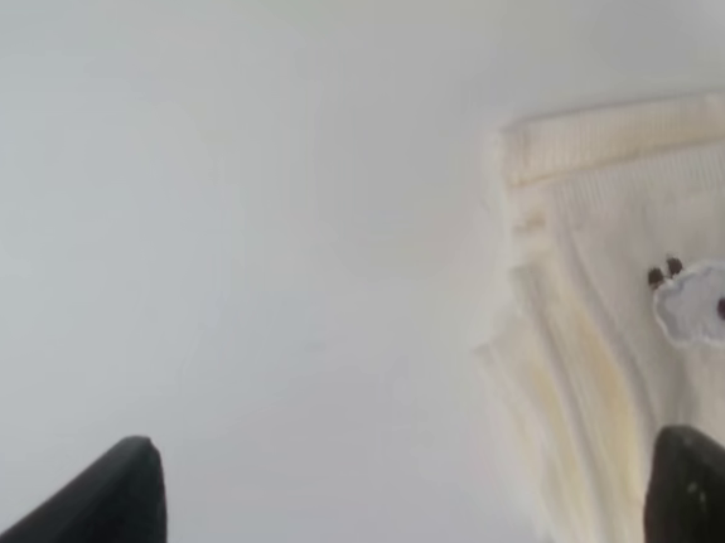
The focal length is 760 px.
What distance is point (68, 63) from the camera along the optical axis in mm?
235

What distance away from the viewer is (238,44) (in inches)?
9.10

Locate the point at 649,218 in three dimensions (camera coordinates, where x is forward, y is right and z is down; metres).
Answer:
(0.236, 0.088, -0.016)

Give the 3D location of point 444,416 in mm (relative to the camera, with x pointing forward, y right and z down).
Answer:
(255, 27, 48)

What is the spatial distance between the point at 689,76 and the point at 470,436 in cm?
13.1

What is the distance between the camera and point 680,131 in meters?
0.230

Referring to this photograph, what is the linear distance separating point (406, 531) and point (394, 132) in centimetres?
13.5

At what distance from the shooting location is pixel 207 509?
266 mm

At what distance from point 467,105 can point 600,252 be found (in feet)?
0.203

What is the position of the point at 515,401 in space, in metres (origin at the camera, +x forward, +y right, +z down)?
(0.252, 0.050, 0.043)

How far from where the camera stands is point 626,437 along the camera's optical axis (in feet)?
0.824

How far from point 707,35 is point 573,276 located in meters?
0.080

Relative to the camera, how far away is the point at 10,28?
0.764 feet

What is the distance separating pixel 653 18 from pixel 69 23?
172 millimetres

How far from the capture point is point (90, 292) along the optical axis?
0.824ft

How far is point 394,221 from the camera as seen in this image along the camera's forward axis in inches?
9.52

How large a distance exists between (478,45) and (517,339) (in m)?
0.092

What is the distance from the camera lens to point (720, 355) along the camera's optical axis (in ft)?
0.798
